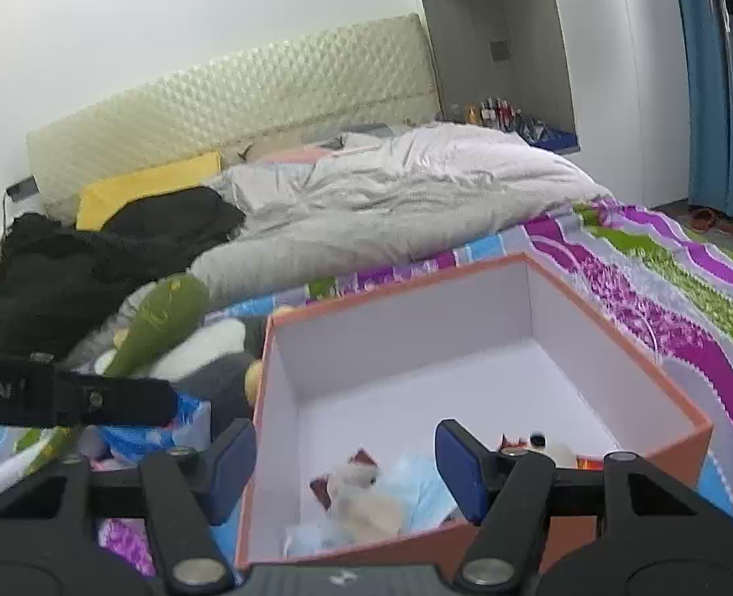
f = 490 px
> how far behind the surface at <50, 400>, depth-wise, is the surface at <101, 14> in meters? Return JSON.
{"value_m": 1.54}
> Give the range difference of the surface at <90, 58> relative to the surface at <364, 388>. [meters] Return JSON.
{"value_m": 1.15}
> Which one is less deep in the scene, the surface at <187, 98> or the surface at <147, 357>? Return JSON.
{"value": "surface at <147, 357>"}
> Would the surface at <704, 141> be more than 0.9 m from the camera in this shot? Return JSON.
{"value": true}
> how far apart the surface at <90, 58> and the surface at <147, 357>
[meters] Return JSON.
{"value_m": 1.88}
